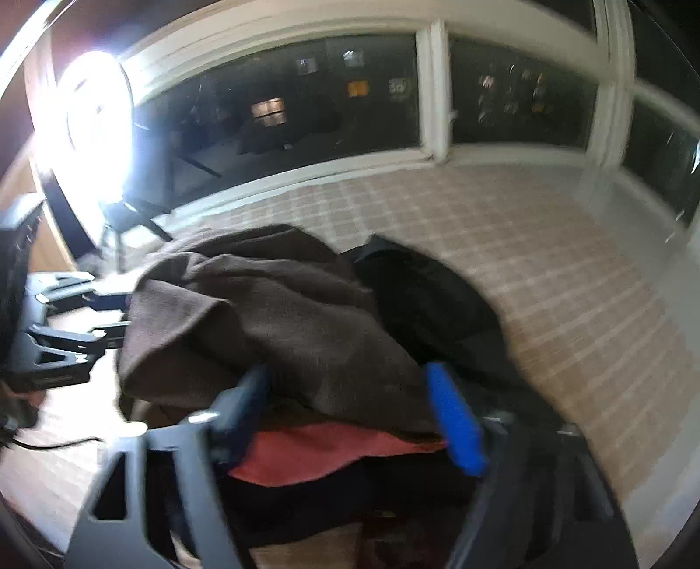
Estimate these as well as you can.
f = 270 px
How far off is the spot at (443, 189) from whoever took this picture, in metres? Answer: Roughly 0.44 m from the viewpoint.
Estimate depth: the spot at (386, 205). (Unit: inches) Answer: That's 17 in.
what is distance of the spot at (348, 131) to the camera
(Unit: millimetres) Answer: Maybe 505 mm.
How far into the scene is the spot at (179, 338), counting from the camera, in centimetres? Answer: Maybe 10 cm.
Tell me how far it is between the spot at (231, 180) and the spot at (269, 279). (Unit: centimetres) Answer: Approximately 52 cm.
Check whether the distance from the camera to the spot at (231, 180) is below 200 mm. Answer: No
